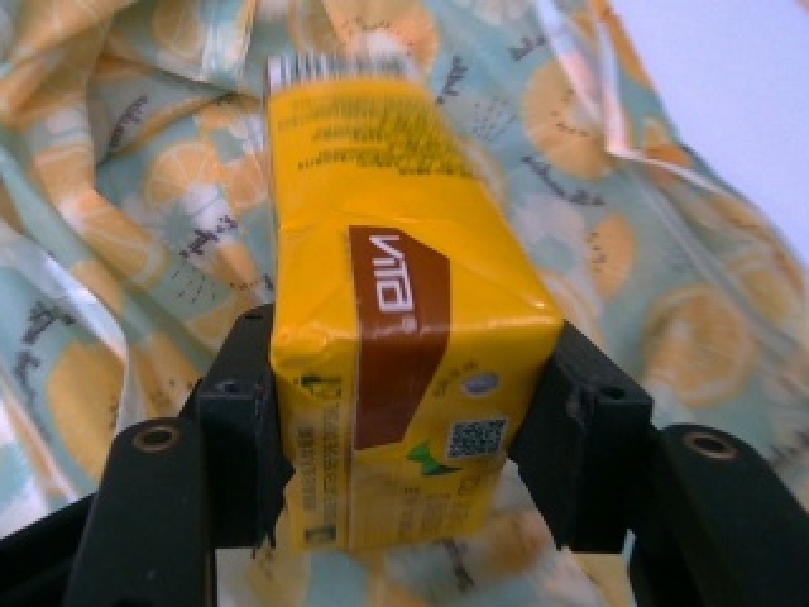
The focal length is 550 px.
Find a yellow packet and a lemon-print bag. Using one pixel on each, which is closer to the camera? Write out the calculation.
Yellow packet: pixel (420, 322), depth ≈ 7.6 cm
Lemon-print bag: pixel (41, 206), depth ≈ 13.7 cm
Compare the depths: 7.6 < 13.7
Closer: yellow packet
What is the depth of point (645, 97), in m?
0.19
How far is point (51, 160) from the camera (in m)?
0.15
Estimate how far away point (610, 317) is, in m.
0.18
